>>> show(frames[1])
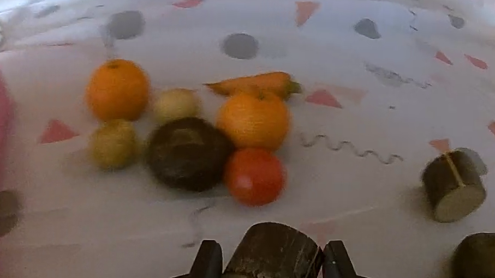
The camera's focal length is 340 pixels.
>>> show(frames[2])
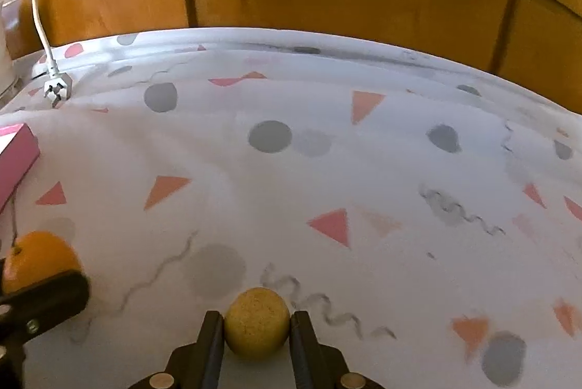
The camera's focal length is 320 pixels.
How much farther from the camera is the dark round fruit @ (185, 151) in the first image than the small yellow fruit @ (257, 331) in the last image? 49 mm
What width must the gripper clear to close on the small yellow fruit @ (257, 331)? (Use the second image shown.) 24 mm
